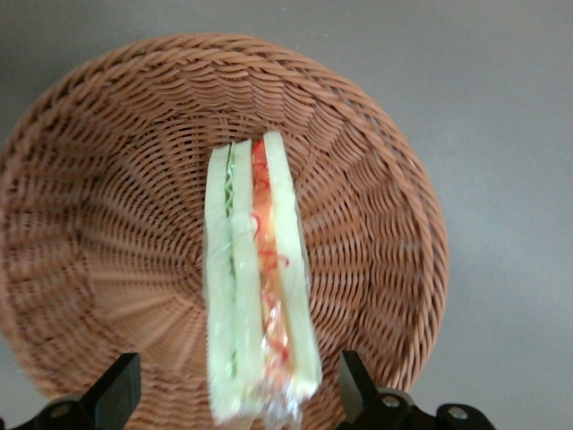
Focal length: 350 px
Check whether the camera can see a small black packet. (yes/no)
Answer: no
For the surface at (43, 77) and the surface at (115, 413), whose distance to the camera is larger? Reply in plain English.
Answer: It would be the surface at (43, 77).
Given 4 inches, is the sandwich nearer the camera than that? (yes/no)
Answer: no
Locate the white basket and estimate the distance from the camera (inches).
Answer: I don't see the white basket anywhere in the frame.
Which one's nearer, the surface at (262, 343) or the surface at (375, 236)? Reply in plain English.
Answer: The surface at (262, 343) is the nearer one.
Does this frame include the basket? (yes/no)
Answer: yes
